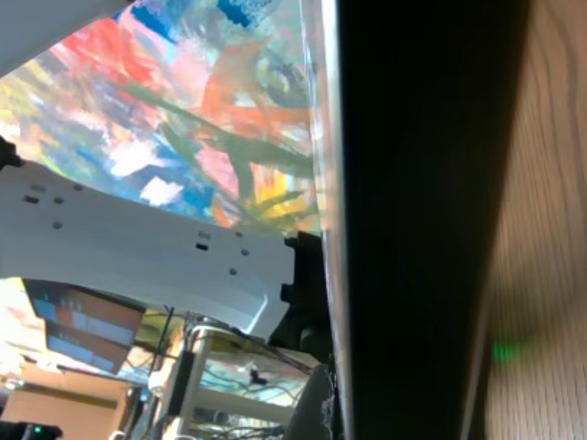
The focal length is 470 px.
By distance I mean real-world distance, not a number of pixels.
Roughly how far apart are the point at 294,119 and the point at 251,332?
71.5 cm

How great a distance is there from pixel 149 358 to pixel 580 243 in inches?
86.07

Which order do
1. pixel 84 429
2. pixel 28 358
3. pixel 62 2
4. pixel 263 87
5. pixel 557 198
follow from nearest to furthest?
pixel 62 2, pixel 557 198, pixel 263 87, pixel 28 358, pixel 84 429

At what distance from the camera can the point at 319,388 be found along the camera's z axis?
0.264 feet

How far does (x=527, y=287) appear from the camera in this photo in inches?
13.57

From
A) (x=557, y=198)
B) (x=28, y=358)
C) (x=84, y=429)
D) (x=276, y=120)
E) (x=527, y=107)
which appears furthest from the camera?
(x=84, y=429)

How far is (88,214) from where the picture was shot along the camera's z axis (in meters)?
0.31

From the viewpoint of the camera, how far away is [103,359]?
7.048 ft

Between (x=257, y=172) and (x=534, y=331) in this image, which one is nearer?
(x=534, y=331)

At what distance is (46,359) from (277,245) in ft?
10.88

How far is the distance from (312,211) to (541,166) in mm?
888

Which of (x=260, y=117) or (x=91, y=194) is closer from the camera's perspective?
(x=91, y=194)

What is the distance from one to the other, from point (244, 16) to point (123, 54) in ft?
0.87

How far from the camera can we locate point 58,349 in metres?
2.18

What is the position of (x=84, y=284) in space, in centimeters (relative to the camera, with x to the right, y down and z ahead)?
(-13.0, 4.1, 30.7)

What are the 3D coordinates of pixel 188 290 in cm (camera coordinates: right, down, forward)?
(-6.8, 4.7, 31.6)

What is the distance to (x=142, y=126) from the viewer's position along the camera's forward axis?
1.08 m

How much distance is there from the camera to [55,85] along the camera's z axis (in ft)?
3.37

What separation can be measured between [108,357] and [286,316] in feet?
6.55

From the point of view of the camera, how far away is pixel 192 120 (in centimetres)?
104.0

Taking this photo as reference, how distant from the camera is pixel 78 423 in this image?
3.59 meters

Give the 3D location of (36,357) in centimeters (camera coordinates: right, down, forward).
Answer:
(-161.8, 87.1, 310.6)

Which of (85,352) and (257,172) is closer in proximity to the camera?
(257,172)
